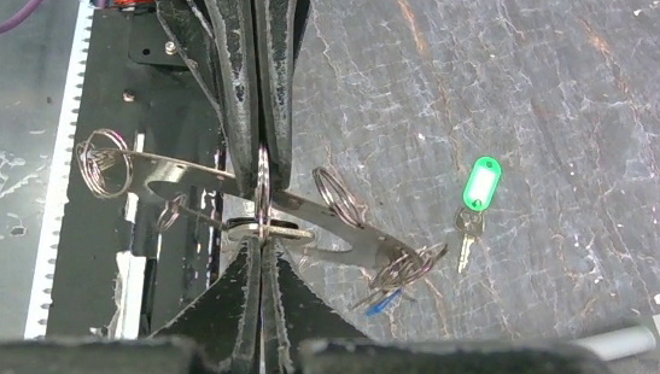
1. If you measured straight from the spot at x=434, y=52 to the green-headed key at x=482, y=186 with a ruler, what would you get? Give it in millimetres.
Roughly 126 millimetres.
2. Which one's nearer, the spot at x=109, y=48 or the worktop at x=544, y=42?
The spot at x=109, y=48.
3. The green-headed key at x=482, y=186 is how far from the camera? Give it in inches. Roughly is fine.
Roughly 17 inches.
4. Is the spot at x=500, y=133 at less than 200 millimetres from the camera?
No.
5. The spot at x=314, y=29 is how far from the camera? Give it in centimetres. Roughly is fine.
Roughly 46 centimetres.
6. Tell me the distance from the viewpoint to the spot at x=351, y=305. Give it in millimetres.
Roughly 397 millimetres.
